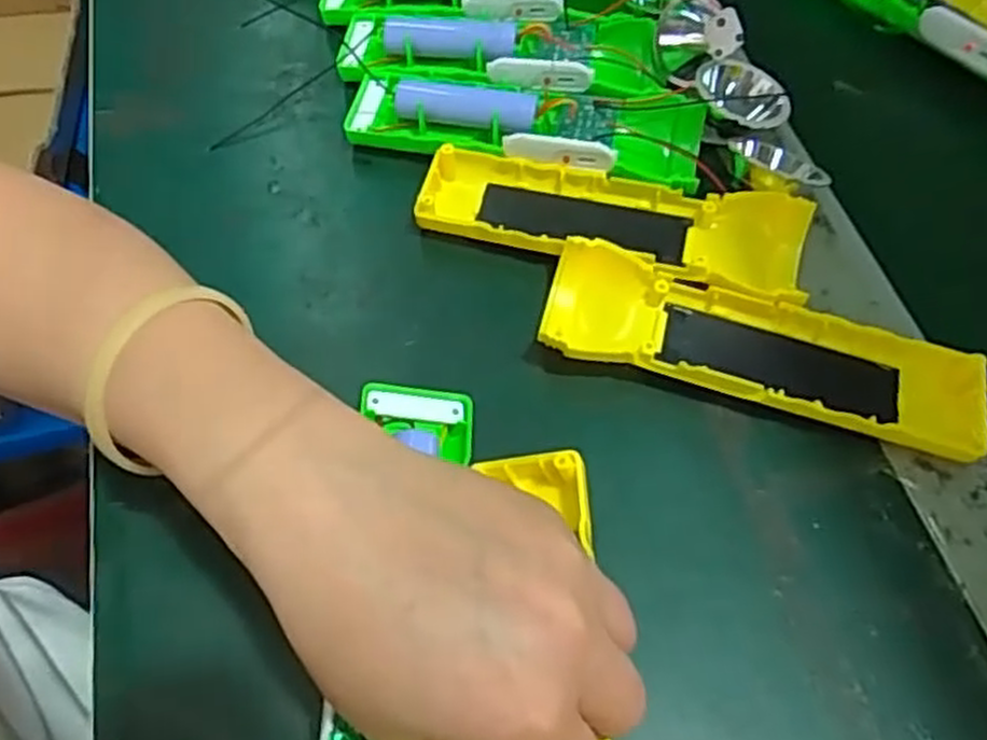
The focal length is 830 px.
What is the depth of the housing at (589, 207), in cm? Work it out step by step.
Opposite edges: (424, 176), (804, 251)
True span ≈ 17.0 cm
Apparent span = √((804 - 424)² + (251 - 176)²) = 387 px
Depth = focal length × true span / apparent span = 830 × 17.0 / 387 = 36.5 cm
